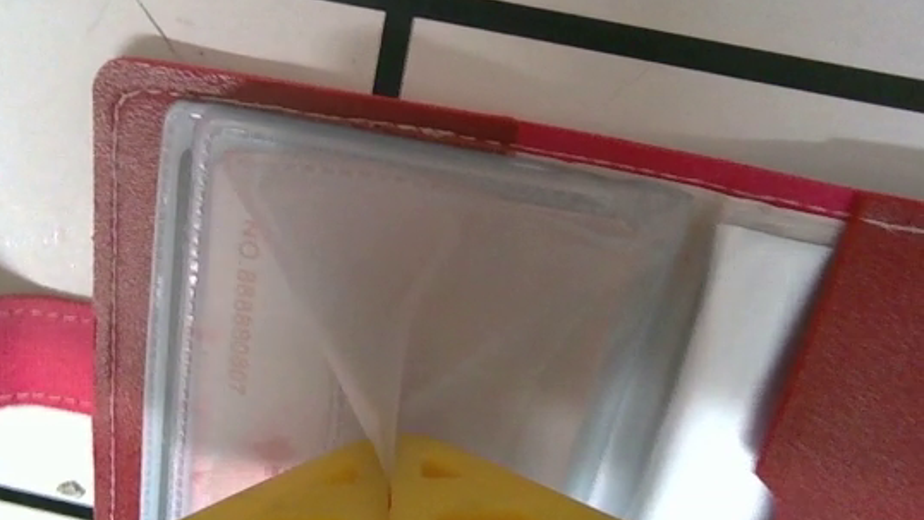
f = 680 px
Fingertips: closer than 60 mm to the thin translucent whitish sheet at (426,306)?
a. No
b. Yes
b.

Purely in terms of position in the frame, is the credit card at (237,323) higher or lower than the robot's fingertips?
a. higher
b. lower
a.

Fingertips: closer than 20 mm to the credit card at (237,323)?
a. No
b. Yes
a.

